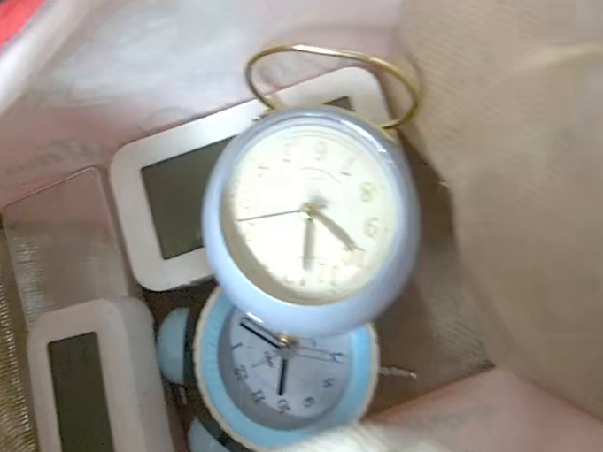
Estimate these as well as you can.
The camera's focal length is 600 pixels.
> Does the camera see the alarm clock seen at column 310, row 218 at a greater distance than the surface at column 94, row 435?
no
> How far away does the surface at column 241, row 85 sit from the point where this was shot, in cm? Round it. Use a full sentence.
The estimated depth of the surface at column 241, row 85 from the camera is 28cm.
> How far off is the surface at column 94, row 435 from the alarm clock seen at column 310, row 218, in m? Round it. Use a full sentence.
The segment joining the alarm clock seen at column 310, row 218 and the surface at column 94, row 435 has a length of 0.15m.
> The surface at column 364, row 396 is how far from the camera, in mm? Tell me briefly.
The depth of the surface at column 364, row 396 is 275mm.
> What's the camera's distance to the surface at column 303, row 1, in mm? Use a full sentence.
Relative to the camera, the surface at column 303, row 1 sits at a depth of 236mm.
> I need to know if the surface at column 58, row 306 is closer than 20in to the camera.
yes
